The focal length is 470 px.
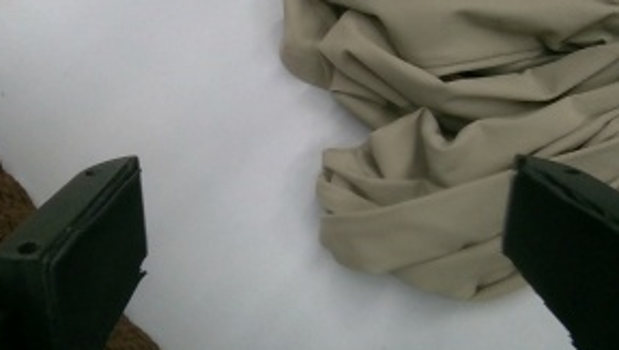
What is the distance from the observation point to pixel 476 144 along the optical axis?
208 mm

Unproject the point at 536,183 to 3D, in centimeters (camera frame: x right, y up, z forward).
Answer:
(4.1, -0.1, 8.9)

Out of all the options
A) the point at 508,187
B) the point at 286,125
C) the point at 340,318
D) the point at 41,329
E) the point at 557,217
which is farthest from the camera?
the point at 286,125

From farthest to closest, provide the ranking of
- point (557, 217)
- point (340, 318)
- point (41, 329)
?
point (340, 318), point (557, 217), point (41, 329)

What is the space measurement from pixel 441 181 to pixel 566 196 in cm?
13.1

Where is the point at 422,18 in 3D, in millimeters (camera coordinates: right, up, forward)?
(50, 71, 212)

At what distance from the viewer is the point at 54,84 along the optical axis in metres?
0.264

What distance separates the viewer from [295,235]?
0.811ft

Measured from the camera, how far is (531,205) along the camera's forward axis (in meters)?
0.091

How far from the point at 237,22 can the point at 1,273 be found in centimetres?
24.4

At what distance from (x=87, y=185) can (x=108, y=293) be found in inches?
0.76

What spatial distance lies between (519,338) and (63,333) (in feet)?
0.752

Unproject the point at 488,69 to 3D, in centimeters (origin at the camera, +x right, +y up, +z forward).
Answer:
(8.4, 5.0, 22.4)

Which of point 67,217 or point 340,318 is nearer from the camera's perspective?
point 67,217

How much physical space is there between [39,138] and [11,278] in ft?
0.746

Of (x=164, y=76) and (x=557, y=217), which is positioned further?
(x=164, y=76)

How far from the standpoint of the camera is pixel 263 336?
23.3 centimetres

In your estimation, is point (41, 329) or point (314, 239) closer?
point (41, 329)

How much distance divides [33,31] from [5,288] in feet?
0.884

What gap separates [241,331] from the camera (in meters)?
0.233

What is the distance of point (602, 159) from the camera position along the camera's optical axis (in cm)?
20.8

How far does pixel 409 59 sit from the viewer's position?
22.1 cm

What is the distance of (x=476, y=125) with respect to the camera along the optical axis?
0.208 metres
